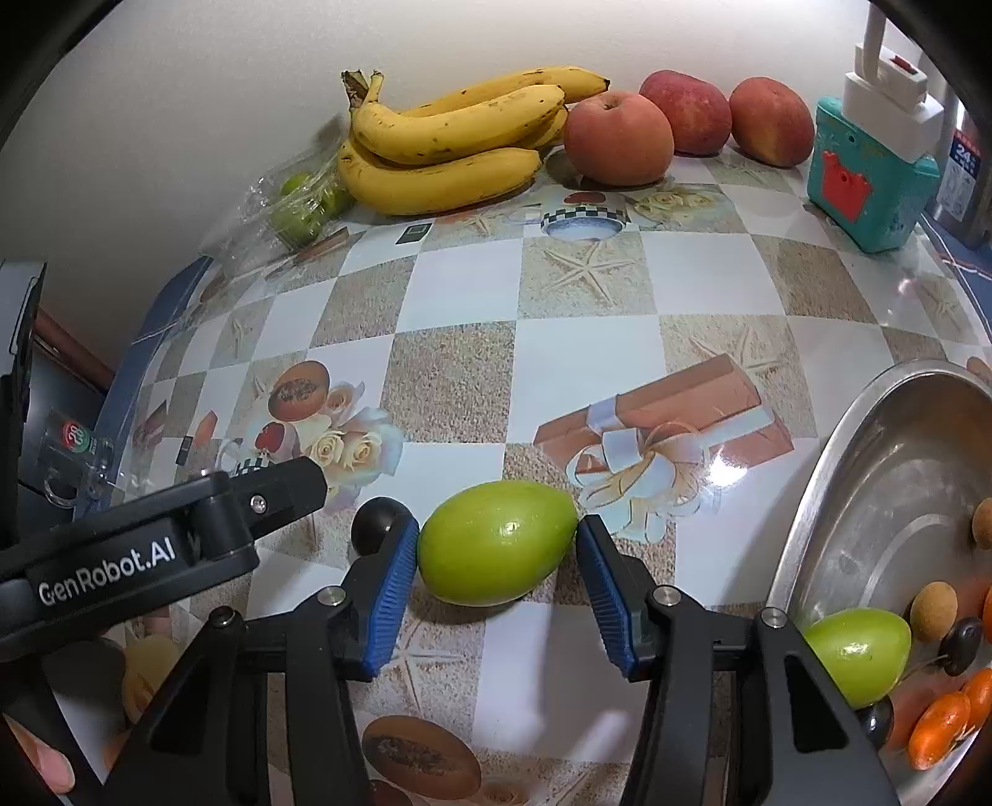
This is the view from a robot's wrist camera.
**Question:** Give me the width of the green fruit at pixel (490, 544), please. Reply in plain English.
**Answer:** Maybe 4.8cm.

